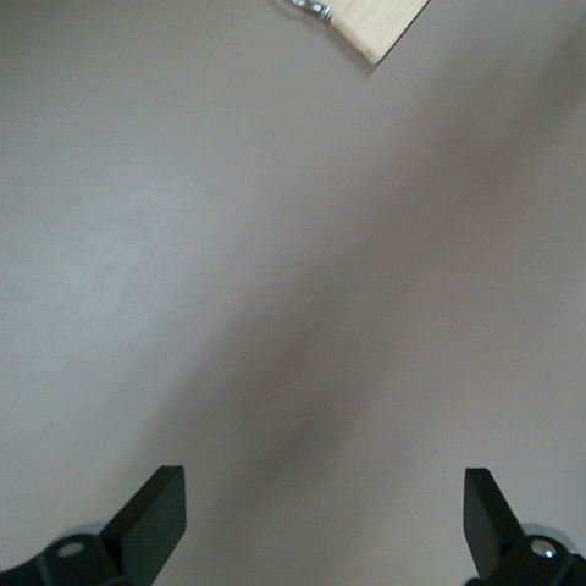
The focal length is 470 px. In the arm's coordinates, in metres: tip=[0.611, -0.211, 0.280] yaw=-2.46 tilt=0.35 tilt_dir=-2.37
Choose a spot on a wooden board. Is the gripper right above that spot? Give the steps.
Wooden board: at (372, 25)
Going straight down, the gripper lands at: (237, 351)
Gap right in the picture ≈ 0.139 m
Gap up in the picture ≈ 0.314 m
Picture right, in the arm's axes = (cos(yaw), sin(yaw)) = (cos(-2.46), sin(-2.46)) = (-0.777, -0.630)
Picture up, in the arm's axes = (-sin(yaw), cos(yaw)) = (0.630, -0.777)
Move = gap right · picture right + gap up · picture up = 0.139 · (-0.777, -0.630) + 0.314 · (0.630, -0.777) = (0.090, -0.332) m
Goal = tip + move = (0.611, -0.211) + (0.090, -0.332) = (0.701, -0.543) m
Distance to move = √(0.090² + (-0.332)²) = 0.344 m
Lined up (within 0.02 m)? 0.344 ≥ 0.02, so no
